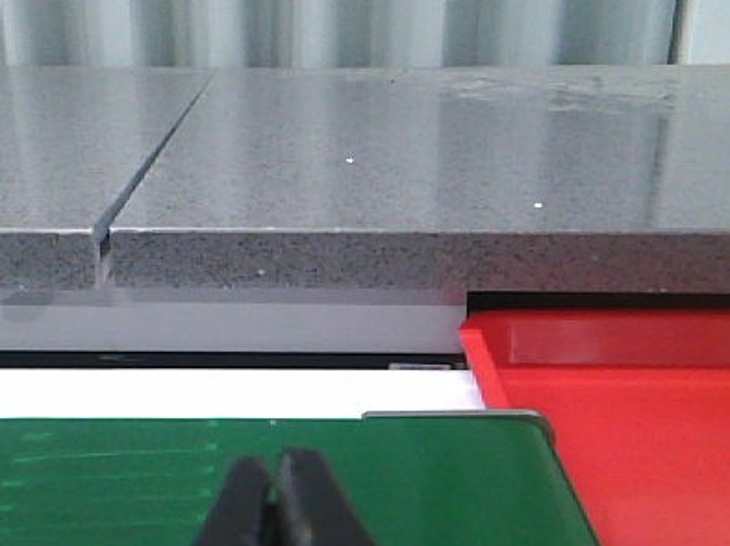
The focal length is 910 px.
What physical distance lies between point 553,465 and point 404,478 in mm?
58

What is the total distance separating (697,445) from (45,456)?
337mm

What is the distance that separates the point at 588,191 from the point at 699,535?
252mm

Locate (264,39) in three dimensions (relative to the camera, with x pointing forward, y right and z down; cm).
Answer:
(113.9, -12.7, -29.3)

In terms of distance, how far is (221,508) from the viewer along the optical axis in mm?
96

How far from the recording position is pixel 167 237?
1.728ft

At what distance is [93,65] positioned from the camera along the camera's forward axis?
1.11 m

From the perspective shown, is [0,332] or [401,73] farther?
[401,73]

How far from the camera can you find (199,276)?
21.17 inches

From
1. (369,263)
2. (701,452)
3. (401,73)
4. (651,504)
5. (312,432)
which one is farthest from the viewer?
(401,73)

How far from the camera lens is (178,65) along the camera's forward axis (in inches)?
45.02

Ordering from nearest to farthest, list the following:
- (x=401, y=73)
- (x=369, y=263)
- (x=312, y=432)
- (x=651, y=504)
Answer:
(x=312, y=432) → (x=651, y=504) → (x=369, y=263) → (x=401, y=73)

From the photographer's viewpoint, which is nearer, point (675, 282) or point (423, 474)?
point (423, 474)

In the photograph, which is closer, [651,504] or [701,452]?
[651,504]

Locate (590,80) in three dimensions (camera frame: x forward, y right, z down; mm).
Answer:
(1019, 241, -208)

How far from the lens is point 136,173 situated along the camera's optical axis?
0.63m

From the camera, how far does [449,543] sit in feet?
1.03

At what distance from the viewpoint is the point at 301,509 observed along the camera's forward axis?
0.10 metres

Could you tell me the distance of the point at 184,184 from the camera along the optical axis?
61.5cm

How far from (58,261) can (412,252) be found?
208 millimetres

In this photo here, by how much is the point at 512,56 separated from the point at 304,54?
9.81 inches

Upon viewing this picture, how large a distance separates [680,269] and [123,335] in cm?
33.6

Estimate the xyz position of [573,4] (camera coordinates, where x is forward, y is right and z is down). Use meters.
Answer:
(1.113, 0.243, -0.317)
